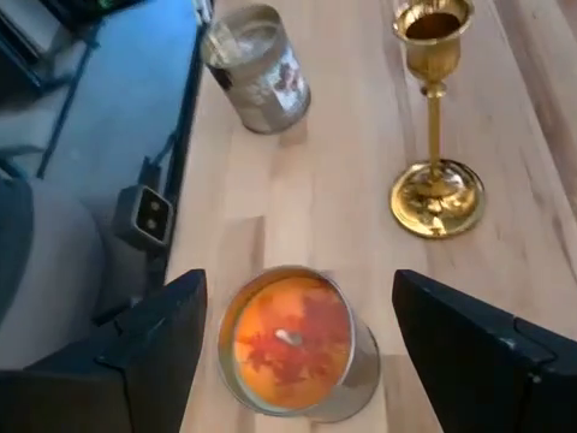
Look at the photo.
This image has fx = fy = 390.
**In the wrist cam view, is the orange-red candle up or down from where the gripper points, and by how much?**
I'd say 0.079 m down.

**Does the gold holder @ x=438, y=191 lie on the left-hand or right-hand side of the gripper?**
The gold holder? right.

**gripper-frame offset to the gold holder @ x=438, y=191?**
Move 0.110 m right, 0.026 m down and 0.175 m forward.

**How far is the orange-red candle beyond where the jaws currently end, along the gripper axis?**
Estimated 0.083 m.

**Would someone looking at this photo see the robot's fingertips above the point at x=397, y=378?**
Yes.

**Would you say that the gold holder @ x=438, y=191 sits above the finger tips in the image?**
Yes.

